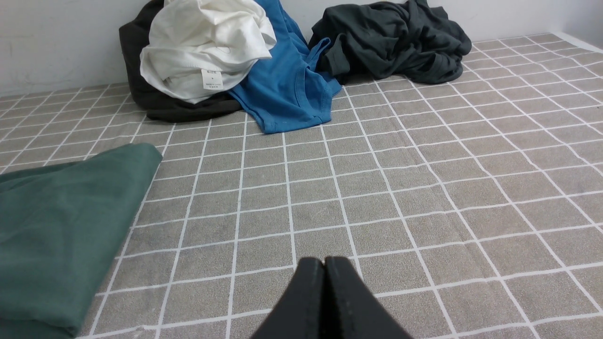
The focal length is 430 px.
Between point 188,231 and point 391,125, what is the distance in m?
0.268

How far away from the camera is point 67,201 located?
14.19 inches

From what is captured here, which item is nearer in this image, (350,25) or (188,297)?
(188,297)

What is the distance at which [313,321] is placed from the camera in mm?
82

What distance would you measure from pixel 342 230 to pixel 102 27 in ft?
1.869

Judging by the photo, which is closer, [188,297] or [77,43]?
[188,297]

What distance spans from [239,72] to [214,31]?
0.193 feet

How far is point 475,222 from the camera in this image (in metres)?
0.355

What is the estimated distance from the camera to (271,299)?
1.001 ft

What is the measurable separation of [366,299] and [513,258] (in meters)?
0.269

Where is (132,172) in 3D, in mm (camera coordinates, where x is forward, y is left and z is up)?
(399, 166, 5)

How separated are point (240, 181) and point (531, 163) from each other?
11.34 inches

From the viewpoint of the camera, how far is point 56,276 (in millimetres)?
294

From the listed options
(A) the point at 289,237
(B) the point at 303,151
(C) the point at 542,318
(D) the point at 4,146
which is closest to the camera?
(C) the point at 542,318

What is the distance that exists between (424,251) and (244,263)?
0.140 meters

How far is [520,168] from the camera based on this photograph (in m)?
0.413

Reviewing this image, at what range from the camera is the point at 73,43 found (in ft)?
2.313

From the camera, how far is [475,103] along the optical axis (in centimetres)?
54.1

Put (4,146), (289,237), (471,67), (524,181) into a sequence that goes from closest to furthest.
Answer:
(289,237) → (524,181) → (4,146) → (471,67)

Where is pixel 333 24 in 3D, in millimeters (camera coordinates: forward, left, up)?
(607, -33, 217)

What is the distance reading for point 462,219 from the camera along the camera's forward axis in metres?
0.359

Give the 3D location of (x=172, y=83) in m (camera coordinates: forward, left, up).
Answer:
(0.571, 0.185, 0.125)

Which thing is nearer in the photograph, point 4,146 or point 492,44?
point 4,146
